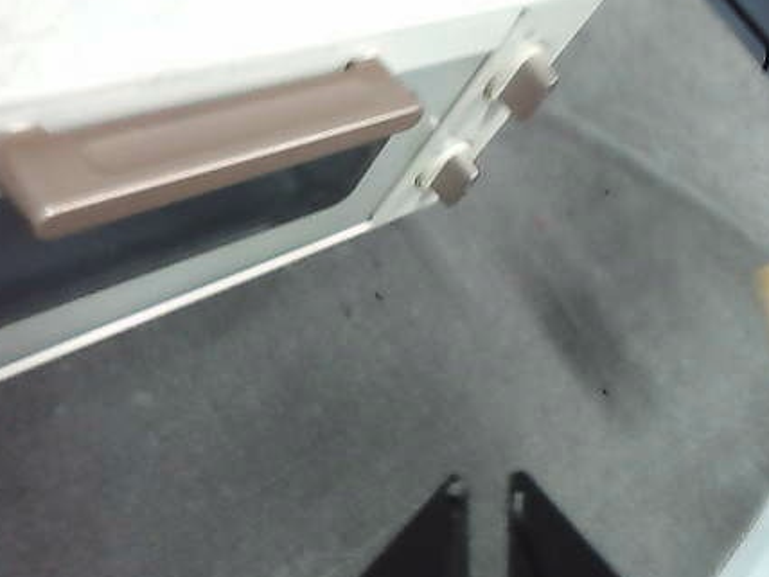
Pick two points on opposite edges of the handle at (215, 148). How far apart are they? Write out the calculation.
True size ~ 13.1 cm
Edges: (2, 191), (420, 107)
Size in pixels = sqrt((420 - 2)**2 + (191 - 107)**2) = 426 px
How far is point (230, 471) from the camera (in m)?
0.384
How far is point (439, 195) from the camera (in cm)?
46.1
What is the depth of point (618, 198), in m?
0.660
